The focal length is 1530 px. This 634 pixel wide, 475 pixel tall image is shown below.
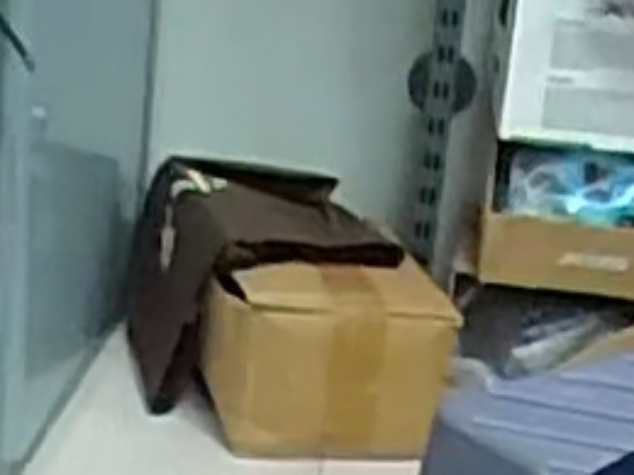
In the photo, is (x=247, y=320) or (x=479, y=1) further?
(x=479, y=1)

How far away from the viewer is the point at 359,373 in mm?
1446

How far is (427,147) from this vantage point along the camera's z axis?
160.7cm

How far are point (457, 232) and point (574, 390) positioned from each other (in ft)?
1.54

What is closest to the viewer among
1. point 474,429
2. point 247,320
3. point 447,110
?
point 474,429

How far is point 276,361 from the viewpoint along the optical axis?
4.719 feet

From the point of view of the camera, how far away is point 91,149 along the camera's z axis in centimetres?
165.2

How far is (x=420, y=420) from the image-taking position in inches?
57.55

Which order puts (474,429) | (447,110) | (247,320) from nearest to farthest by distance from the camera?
(474,429)
(247,320)
(447,110)

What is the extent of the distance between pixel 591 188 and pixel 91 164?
1.828ft

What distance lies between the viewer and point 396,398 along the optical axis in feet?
4.77

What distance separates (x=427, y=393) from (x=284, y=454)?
0.15m

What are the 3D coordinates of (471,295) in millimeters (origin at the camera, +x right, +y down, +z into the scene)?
(152, 57, 1493)

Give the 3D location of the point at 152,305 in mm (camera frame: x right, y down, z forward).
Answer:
(-173, 72, 1604)

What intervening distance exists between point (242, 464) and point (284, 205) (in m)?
0.28

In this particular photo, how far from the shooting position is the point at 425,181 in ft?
5.33

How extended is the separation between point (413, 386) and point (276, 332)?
0.14 meters

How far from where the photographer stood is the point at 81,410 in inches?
58.27

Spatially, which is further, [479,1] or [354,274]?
[479,1]

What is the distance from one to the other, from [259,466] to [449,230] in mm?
296

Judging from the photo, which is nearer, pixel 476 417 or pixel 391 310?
pixel 476 417

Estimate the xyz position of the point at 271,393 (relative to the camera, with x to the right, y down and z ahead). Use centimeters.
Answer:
(-4.3, 14.8, 144.7)

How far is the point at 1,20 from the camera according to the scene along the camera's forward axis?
1122mm
